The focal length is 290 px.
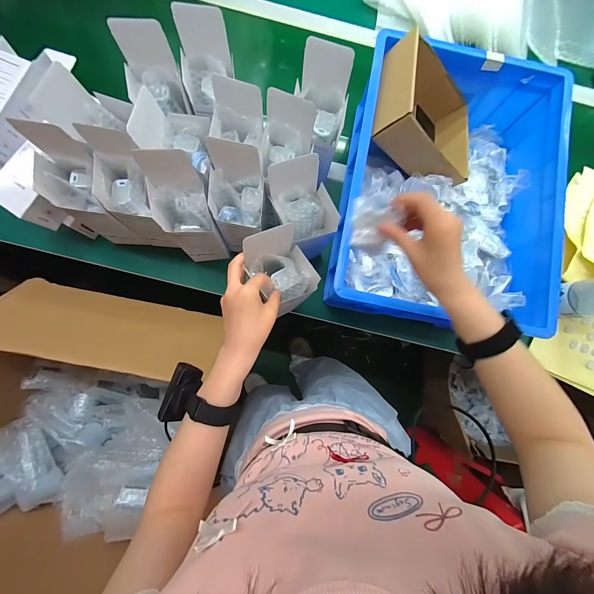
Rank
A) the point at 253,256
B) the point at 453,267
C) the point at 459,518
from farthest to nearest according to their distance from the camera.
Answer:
the point at 253,256 > the point at 453,267 > the point at 459,518

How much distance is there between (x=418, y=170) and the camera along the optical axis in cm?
52.4

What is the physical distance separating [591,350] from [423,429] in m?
0.734

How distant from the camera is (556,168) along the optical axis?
1.567ft

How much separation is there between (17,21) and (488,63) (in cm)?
115.4

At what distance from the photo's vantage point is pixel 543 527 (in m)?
0.212

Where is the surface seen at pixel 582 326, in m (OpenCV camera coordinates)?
(0.559, 0.057, 0.567)

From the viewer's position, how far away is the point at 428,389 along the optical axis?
1085mm

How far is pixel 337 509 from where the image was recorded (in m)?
0.212

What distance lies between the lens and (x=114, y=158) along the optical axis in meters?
0.406

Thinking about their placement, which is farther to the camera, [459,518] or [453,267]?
[453,267]

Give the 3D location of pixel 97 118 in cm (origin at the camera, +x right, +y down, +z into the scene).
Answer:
(-28.0, -25.0, 40.6)

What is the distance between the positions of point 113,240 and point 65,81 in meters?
0.256

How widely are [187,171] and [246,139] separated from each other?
3.83 inches

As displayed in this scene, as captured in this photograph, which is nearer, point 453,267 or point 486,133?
point 453,267

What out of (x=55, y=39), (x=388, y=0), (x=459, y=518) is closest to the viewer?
(x=459, y=518)

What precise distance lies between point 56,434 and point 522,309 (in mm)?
1009

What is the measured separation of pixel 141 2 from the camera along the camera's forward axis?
2.454 feet

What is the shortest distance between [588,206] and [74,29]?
127.7 centimetres

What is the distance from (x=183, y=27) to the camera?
0.405m

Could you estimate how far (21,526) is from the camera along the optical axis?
61.5 centimetres

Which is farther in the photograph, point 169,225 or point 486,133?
point 486,133

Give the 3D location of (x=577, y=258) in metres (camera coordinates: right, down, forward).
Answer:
(0.493, -0.069, 0.510)
